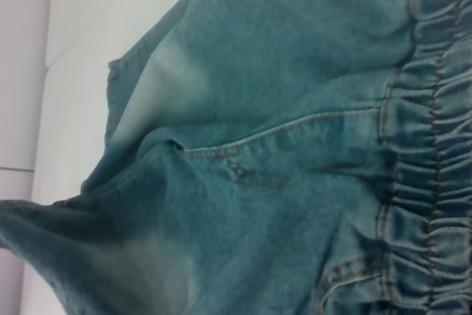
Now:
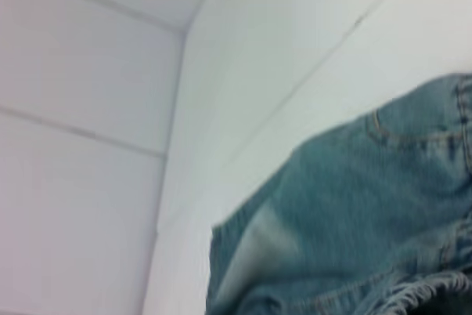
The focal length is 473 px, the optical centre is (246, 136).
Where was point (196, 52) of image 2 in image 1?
out of view
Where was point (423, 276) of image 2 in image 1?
[341, 123]
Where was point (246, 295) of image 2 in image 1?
[147, 134]
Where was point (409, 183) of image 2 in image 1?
[337, 18]
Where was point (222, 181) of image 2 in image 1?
[119, 7]
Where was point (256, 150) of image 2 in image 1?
out of view
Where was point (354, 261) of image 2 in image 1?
[266, 103]
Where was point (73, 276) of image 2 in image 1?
out of view
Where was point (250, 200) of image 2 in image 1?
[152, 32]
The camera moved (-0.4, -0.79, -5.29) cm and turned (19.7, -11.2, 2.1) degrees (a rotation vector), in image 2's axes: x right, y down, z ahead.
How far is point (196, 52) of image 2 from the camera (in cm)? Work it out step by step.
Same point in image 1: out of view, so can't triangulate
Depth by eye: about 113.2 cm
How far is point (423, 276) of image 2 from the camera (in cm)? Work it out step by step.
Same point in image 1: (341, 123)
Lens distortion: small
Without the rotation = (341, 123) rotated by (-19.7, 11.2, -2.1) degrees = (454, 290)
Shift in x = 454 - 423 = 31 px
Pixels from centre = 454 - 246 = 208 px
Depth = (focal length * move right - pixels from centre * move ahead) / shift = (473 * (-0.4) - 208 * (-5.29)) / 31 = (-189.2 - (-1100.32)) / 31 = 911.12 / 31 = 29.4 cm
